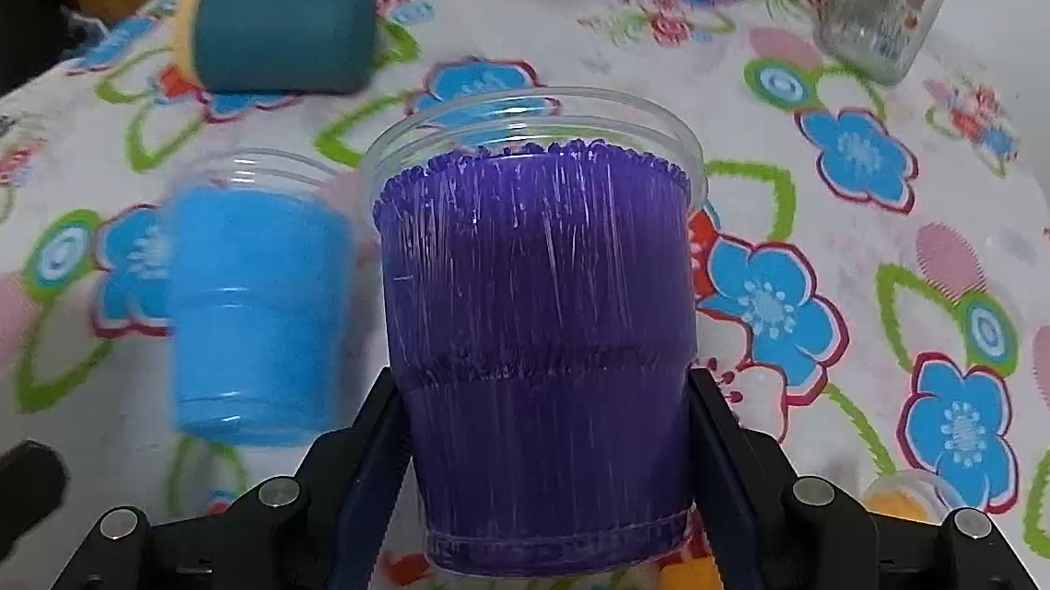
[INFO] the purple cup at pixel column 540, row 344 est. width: 5.6 cm
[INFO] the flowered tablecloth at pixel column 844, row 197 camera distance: 26.9 cm
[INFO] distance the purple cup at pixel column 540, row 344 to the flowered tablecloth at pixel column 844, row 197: 24.4 cm
